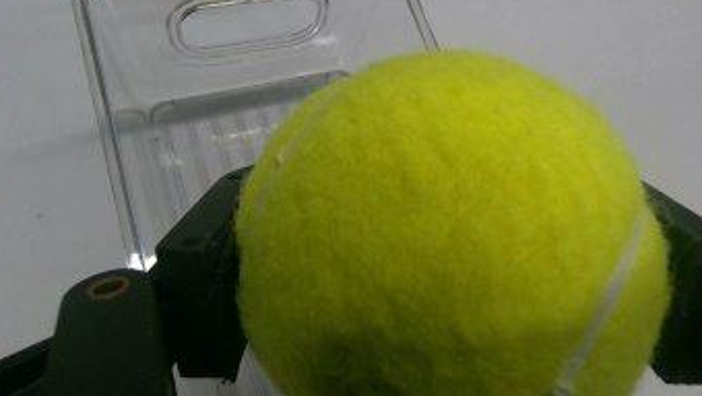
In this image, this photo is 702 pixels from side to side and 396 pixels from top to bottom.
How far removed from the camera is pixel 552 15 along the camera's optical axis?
10.13 inches

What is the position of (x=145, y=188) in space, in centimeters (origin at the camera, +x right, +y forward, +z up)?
(-8.5, 19.1, 0.4)

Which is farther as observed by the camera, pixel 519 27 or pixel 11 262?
pixel 519 27

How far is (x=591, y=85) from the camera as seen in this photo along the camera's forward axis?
0.248 m

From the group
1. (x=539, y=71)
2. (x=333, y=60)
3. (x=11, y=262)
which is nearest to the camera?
(x=11, y=262)

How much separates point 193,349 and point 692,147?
0.954 ft

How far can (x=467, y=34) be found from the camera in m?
0.243

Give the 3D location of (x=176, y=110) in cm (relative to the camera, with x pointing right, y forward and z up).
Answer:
(-7.7, 20.2, 3.9)

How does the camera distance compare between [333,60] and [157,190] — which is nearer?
[157,190]

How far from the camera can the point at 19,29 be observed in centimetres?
20.6

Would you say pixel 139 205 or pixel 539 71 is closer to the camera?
pixel 139 205

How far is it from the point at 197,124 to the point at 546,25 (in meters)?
0.202

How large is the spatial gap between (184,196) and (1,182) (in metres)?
0.071

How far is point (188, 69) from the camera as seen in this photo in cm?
19.0

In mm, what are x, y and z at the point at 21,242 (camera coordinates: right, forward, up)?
(-129, 183, -17)

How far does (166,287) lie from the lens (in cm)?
7.3

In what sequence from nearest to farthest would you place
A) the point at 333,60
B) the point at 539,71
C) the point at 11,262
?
1. the point at 11,262
2. the point at 333,60
3. the point at 539,71

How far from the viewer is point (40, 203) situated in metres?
0.188

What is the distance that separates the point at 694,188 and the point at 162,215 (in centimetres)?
27.8

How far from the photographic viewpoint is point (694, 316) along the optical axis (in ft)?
0.233

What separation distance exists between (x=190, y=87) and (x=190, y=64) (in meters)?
0.014

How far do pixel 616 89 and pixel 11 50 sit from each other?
1.010 feet

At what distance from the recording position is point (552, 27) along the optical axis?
25.5 centimetres
